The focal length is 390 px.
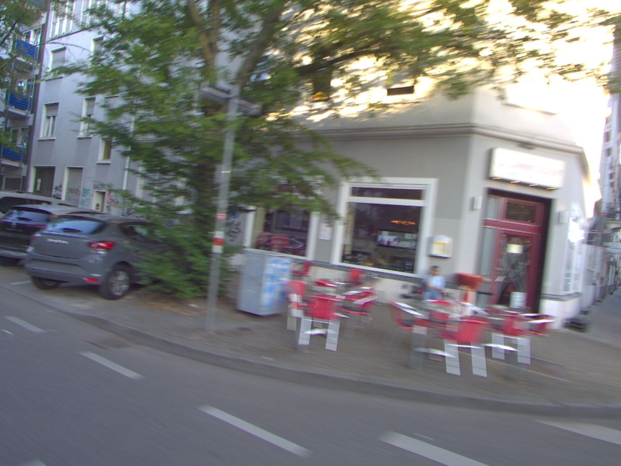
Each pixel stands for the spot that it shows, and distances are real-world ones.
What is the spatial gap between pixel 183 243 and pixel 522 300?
28.4 ft

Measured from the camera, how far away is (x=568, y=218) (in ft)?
32.8

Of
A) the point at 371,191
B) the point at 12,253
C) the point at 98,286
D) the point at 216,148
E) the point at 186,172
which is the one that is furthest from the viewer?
the point at 371,191

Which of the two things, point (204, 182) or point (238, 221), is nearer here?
point (204, 182)

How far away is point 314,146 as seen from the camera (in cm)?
786

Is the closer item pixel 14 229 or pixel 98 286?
pixel 98 286

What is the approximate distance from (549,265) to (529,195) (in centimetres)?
182

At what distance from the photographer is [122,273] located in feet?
24.0

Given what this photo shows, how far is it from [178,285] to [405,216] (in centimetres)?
1130

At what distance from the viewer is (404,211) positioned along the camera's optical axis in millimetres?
16134

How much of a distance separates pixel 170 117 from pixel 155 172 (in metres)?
0.97

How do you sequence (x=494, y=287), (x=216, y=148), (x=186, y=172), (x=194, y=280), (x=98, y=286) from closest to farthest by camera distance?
1. (x=216, y=148)
2. (x=186, y=172)
3. (x=194, y=280)
4. (x=98, y=286)
5. (x=494, y=287)

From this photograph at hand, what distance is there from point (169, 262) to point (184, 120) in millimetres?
2407

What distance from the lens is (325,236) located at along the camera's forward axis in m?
11.6

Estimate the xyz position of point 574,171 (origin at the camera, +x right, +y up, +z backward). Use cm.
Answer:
(687, 153, -1003)

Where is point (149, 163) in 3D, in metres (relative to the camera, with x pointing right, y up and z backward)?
(-2.53, 1.06, -6.23)

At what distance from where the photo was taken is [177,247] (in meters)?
7.24

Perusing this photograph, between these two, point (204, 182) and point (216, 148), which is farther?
point (204, 182)

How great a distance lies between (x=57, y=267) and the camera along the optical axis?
22.5ft

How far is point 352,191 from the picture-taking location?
11.7m

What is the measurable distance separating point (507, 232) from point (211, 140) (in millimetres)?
7835

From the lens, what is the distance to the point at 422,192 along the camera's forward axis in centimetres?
1168

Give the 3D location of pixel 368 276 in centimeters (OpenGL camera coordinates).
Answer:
(162, -116, -1074)
